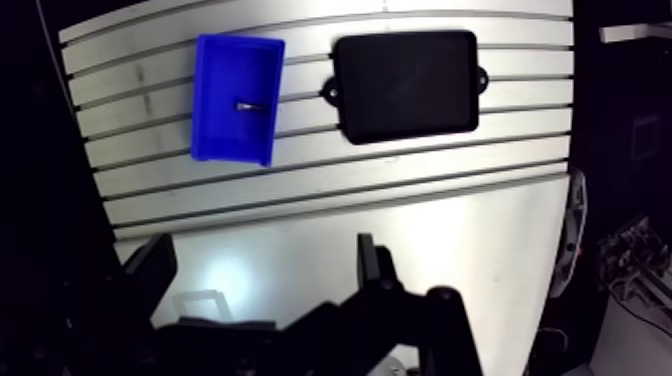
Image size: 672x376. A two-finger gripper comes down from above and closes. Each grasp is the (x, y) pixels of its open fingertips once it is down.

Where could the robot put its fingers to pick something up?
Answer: [[191, 97], [213, 99]]

